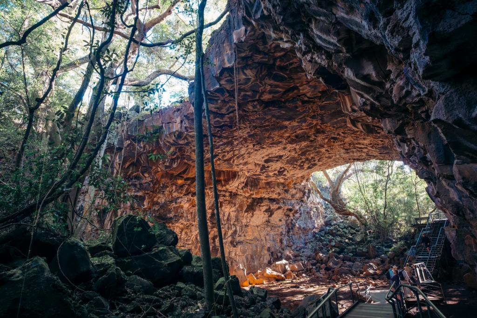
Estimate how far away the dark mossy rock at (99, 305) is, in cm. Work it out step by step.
Edge pixels: (87, 307), (109, 307)
True size ≈ 29.0 cm
Size in pixels = 109 - 87 = 22 px
Focal length ≈ 260 px
Distance = focal length · true size / size in pixels = 260 · 29.0 / 22 = 342.7 cm
